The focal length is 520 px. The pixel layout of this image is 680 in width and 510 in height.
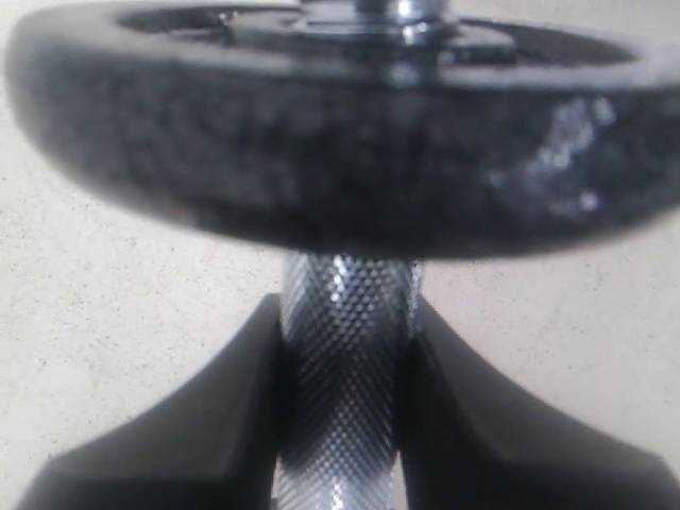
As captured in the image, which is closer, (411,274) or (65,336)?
(411,274)

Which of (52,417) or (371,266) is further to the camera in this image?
(52,417)

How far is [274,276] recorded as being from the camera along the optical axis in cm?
19.7

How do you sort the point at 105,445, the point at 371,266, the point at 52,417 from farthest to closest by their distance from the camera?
the point at 52,417
the point at 371,266
the point at 105,445

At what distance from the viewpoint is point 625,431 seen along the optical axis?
0.627 feet

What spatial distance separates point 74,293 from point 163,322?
3.5 centimetres

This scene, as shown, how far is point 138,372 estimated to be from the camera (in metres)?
0.192

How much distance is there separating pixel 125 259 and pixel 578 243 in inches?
6.74

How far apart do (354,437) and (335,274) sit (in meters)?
0.030

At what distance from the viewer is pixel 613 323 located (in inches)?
7.72

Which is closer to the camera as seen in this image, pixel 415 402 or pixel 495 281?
pixel 415 402

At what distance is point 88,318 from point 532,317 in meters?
0.165

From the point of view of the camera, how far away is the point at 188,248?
0.199 m

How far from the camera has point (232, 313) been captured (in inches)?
7.68

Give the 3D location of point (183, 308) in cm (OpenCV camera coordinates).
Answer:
(-5.7, 2.9, 19.5)

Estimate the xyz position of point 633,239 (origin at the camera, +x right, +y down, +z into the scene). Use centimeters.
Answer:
(11.2, 0.3, 19.9)

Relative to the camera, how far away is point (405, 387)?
99 millimetres

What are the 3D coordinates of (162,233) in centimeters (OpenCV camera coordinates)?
(-6.7, 0.1, 19.9)

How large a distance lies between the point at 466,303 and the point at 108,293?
134 millimetres

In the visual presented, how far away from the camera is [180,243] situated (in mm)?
199

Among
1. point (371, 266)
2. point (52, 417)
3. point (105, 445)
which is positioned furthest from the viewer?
point (52, 417)

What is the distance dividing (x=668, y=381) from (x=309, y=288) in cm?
16.8

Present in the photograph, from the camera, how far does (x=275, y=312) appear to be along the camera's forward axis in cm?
10.7
